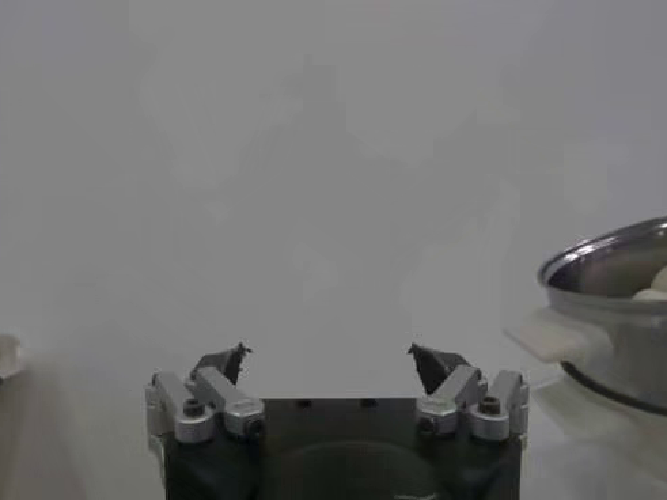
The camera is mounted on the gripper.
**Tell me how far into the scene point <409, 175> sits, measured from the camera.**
Somewhere near 611 mm.

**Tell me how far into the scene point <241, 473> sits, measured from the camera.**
Somewhere near 134 mm.

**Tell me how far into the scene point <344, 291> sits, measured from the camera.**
Somewhere near 630 mm.

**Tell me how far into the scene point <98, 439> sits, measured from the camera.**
Somewhere near 639 mm.

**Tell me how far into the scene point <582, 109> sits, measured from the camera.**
Somewhere near 610 mm.

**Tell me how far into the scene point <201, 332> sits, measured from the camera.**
Somewhere near 624 mm.

